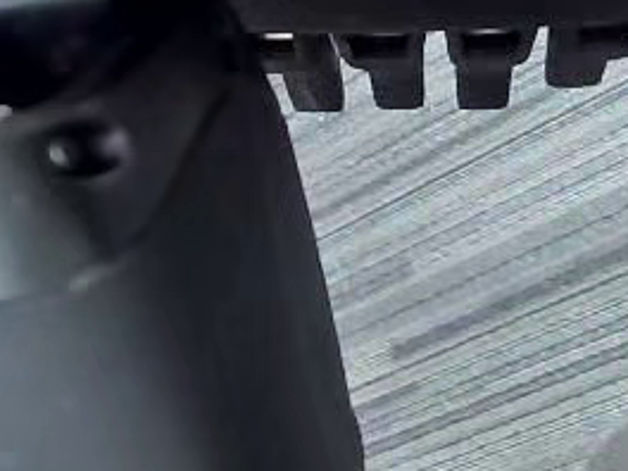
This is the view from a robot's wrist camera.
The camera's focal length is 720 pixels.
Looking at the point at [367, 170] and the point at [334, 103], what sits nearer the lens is the point at [334, 103].
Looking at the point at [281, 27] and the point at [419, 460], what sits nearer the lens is the point at [281, 27].
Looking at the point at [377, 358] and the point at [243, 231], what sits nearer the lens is the point at [243, 231].
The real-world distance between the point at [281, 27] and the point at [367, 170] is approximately 22 inches.
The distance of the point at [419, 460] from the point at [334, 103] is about 21 inches.
